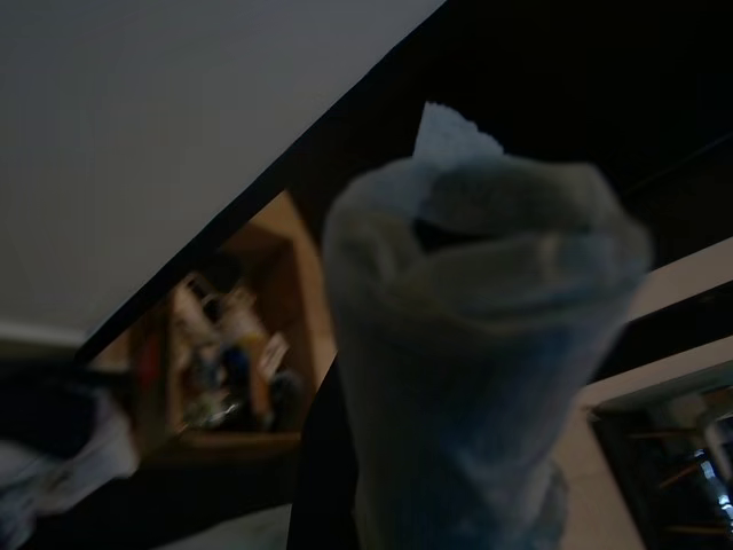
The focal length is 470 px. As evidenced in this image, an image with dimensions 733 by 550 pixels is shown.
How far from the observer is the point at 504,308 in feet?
0.264

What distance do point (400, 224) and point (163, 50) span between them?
295mm

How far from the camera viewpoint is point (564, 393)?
88mm

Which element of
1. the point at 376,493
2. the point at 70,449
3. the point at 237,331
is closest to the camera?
the point at 376,493

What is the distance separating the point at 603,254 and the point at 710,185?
975mm

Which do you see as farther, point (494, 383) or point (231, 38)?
point (231, 38)

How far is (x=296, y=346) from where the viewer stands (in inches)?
35.54

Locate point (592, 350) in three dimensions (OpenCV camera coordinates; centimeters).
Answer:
(4.1, 1.4, 8.4)

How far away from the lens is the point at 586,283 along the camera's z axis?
8.1 centimetres

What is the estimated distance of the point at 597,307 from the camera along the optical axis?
0.082 metres

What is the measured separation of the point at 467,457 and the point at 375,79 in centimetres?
32.5

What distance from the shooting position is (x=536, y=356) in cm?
8.1

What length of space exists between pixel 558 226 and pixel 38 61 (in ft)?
1.160

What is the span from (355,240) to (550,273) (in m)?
0.037

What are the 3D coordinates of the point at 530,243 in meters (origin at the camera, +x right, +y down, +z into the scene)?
(0.030, -0.005, 0.085)

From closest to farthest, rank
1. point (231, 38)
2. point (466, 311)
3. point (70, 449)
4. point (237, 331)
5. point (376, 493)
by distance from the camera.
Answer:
point (466, 311) < point (376, 493) < point (231, 38) < point (70, 449) < point (237, 331)

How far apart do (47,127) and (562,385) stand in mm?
401

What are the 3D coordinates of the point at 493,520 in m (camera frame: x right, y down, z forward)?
(0.028, 0.054, 0.100)

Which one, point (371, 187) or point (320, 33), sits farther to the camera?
point (320, 33)

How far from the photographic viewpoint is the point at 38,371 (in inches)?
25.86

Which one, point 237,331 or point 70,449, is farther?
point 237,331

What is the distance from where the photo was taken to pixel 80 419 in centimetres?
63.7

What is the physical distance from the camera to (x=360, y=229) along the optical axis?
93 millimetres
